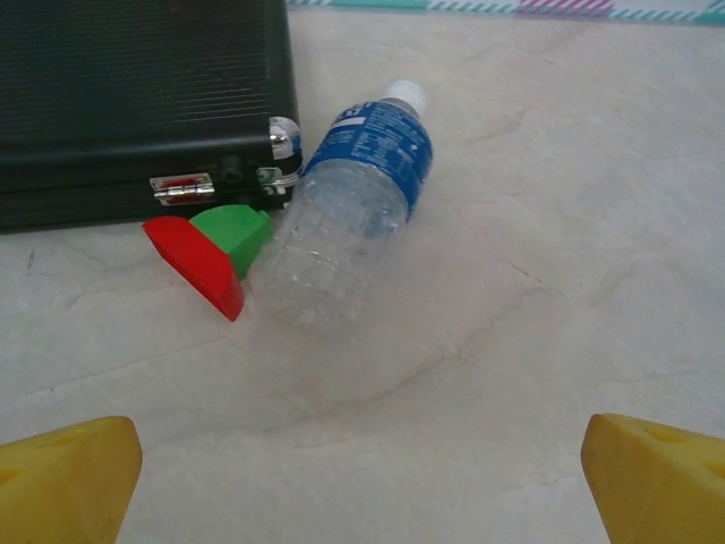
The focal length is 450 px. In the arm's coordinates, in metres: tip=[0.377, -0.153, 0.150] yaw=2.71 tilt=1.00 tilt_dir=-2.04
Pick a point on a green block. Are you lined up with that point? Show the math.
Green block: at (235, 232)
Going straight down, the gripper lands at: (342, 496)
Error right in the picture ≈ -0.059 m
Error up in the picture ≈ 0.124 m
Picture right, in the arm's axes = (cos(yaw), sin(yaw)) = (cos(2.71), sin(2.71)) = (-0.908, 0.418)
Picture up, in the arm's axes = (-sin(yaw), cos(yaw)) = (-0.418, -0.908)
Move = error right × picture right + error up × picture up = -0.059 × (-0.908, 0.418) + 0.124 × (-0.418, -0.908) = (0.002, -0.137) m
New position = tip + move = (0.377, -0.153) + (0.002, -0.137) = (0.379, -0.290) m
Distance to move = √(0.002² + (-0.137)²) = 0.137 m
Lined up (within 0.02 m)? 0.137 ≥ 0.02, so no
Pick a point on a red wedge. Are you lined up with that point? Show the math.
Red wedge: at (194, 264)
Going straight down, the gripper lands at: (342, 496)
Error right in the picture ≈ -0.076 m
Error up in the picture ≈ 0.104 m
Picture right, in the arm's axes = (cos(yaw), sin(yaw)) = (cos(2.71), sin(2.71)) = (-0.908, 0.418)
Picture up, in the arm's axes = (-sin(yaw), cos(yaw)) = (-0.418, -0.908)
Move = error right × picture right + error up × picture up = -0.076 × (-0.908, 0.418) + 0.104 × (-0.418, -0.908) = (0.026, -0.126) m
New position = tip + move = (0.377, -0.153) + (0.026, -0.126) = (0.403, -0.279) m
Distance to move = √(0.026² + (-0.126)²) = 0.129 m
Lined up (within 0.02 m)? 0.129 ≥ 0.02, so no
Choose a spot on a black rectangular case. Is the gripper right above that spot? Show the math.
Black rectangular case: at (126, 102)
Going straight down, the gripper lands at: (342, 496)
Error right in the picture ≈ -0.115 m
Error up in the picture ≈ 0.178 m
Picture right, in the arm's axes = (cos(yaw), sin(yaw)) = (cos(2.71), sin(2.71)) = (-0.908, 0.418)
Picture up, in the arm's axes = (-sin(yaw), cos(yaw)) = (-0.418, -0.908)
Move = error right × picture right + error up × picture up = -0.115 × (-0.908, 0.418) + 0.178 × (-0.418, -0.908) = (0.030, -0.210) m
New position = tip + move = (0.377, -0.153) + (0.030, -0.210) = (0.407, -0.363) m
Distance to move = √(0.030² + (-0.210)²) = 0.212 m
Lined up (within 0.02 m)? 0.212 ≥ 0.02, so no
